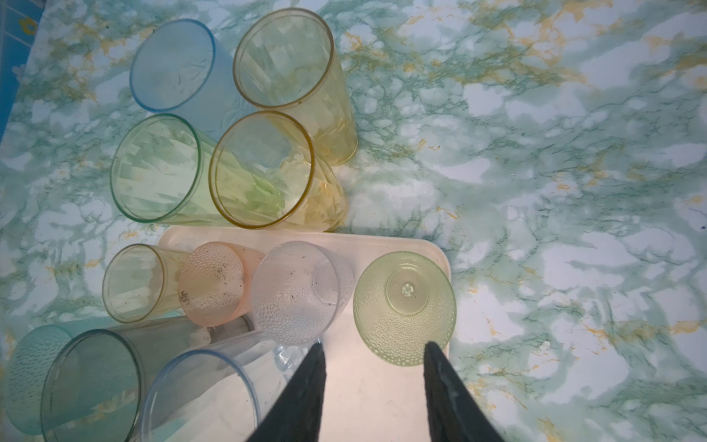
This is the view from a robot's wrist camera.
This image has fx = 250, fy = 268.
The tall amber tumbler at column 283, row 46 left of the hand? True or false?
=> True
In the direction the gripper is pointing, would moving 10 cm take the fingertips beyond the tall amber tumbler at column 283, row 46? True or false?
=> False
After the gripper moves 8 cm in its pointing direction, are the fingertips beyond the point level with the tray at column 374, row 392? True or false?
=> False
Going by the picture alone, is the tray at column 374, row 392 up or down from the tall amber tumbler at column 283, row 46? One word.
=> down
